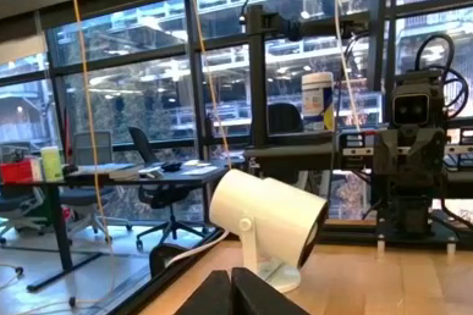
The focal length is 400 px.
axial distance tip to the large white cylinder at pixel <285, 210> (mm) ... 412
the large white cylinder at pixel <285, 210> left-right offset (mm) ... right 110
